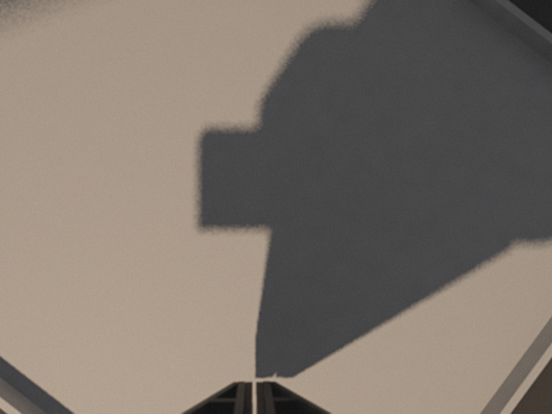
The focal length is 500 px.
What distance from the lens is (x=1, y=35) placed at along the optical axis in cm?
13.6

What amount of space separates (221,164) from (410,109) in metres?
0.06

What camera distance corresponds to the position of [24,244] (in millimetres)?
134

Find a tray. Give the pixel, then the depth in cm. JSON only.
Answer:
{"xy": [252, 200], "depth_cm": 13.7}

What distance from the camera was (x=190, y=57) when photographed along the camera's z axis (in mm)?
138

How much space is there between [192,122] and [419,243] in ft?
0.23

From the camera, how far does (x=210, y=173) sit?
0.14m

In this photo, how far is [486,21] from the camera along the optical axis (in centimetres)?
14.1

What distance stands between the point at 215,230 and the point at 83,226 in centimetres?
3.6

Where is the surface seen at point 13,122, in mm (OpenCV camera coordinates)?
(-72, -23, 135)

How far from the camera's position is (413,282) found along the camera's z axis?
0.14 metres

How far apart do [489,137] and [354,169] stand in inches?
1.53

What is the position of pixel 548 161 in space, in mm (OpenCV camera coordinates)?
(76, -13, 141)

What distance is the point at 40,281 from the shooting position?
134 mm

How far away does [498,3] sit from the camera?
0.14 meters
